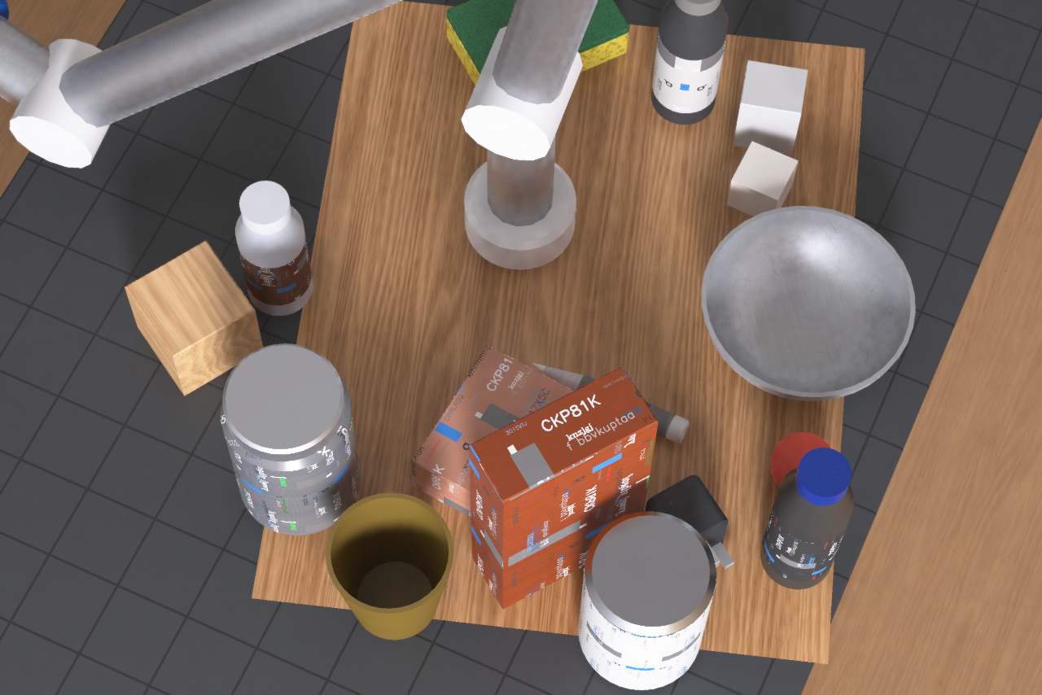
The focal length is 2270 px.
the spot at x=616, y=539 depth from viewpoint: 1.27 meters
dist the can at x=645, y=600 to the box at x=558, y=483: 0.09 meters
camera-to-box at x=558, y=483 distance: 1.23 meters
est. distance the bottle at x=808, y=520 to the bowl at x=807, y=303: 0.21 meters
